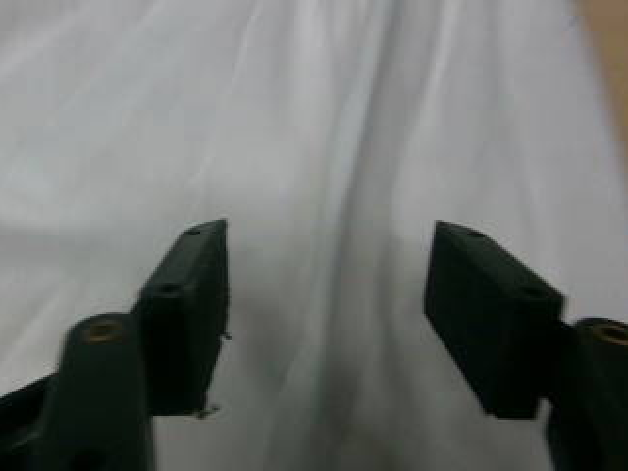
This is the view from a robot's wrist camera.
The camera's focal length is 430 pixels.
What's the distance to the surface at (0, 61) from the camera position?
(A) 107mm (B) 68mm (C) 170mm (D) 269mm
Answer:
C
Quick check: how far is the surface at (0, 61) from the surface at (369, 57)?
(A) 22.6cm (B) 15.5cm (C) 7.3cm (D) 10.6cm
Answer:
B
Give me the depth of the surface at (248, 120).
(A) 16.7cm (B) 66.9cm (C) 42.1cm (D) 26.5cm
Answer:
A
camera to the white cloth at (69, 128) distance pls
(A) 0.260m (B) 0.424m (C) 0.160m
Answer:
C
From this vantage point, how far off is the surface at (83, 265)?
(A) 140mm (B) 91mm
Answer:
A
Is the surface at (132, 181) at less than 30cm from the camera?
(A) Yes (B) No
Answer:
A
